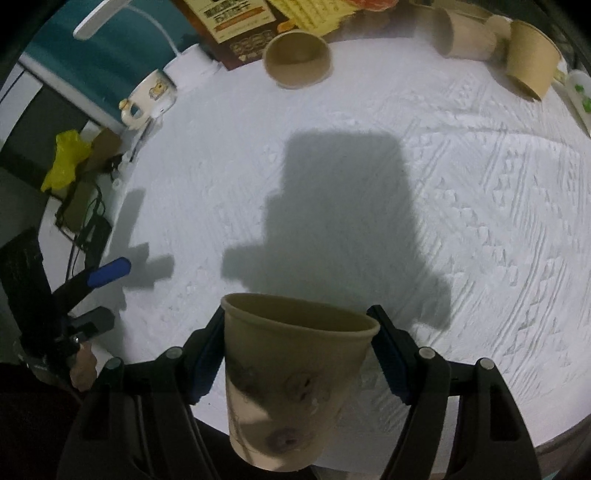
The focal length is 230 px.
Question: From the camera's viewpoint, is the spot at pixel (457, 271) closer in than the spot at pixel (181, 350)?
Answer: No

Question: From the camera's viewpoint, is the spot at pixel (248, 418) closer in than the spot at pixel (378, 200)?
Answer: Yes

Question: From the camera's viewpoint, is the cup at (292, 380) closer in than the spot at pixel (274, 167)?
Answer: Yes

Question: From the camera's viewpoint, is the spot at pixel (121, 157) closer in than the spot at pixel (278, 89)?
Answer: No

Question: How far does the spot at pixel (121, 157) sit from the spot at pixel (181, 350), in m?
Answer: 0.460

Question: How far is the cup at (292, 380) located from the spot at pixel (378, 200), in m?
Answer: 0.123

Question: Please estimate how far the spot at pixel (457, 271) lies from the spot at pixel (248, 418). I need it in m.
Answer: 0.137

